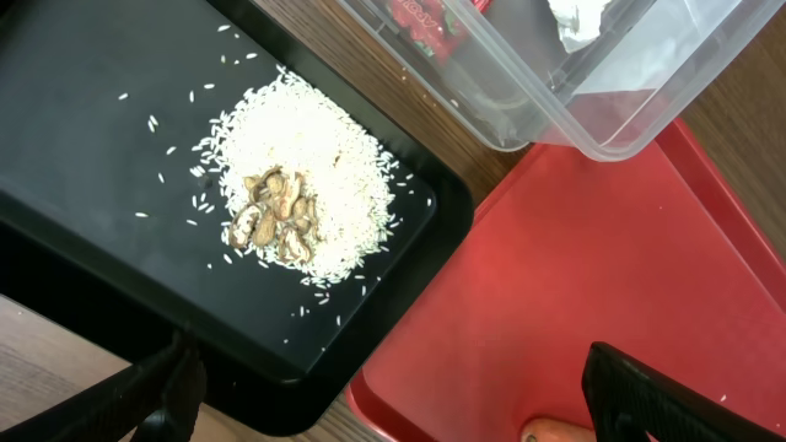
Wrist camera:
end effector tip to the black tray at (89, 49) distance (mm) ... 235
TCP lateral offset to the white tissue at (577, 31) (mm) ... 108 right
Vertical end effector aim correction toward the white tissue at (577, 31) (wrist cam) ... up
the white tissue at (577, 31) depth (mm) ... 231
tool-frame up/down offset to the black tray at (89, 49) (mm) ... 62 up
